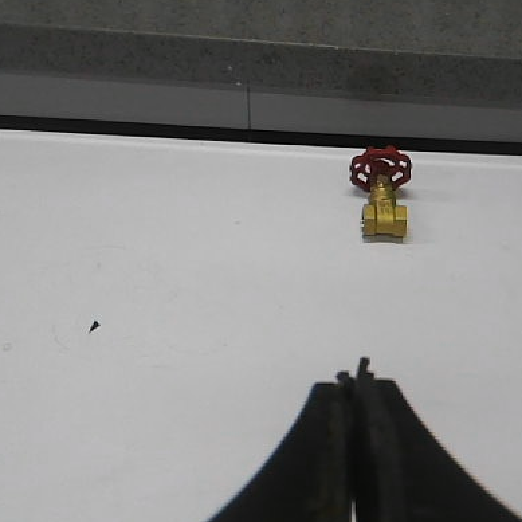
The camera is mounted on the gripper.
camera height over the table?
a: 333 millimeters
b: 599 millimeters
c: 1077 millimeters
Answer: a
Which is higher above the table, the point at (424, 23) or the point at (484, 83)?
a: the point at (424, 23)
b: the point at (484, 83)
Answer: a
